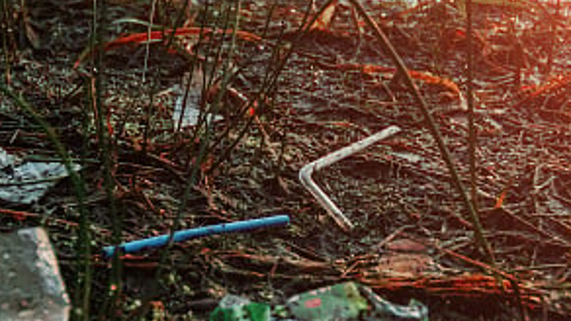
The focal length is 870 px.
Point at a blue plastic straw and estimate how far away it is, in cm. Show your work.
Pixel: (194, 233)
Opposite edges: (102, 251), (290, 218)
Apparent size = sqrt((290 - 102)^2 + (251 - 218)^2) = 191 px
Physical size ≈ 12.0 cm
Depth = focal length * physical size / apparent size = 870 * 12.0 / 191 = 54.7 cm
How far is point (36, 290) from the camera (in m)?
0.451
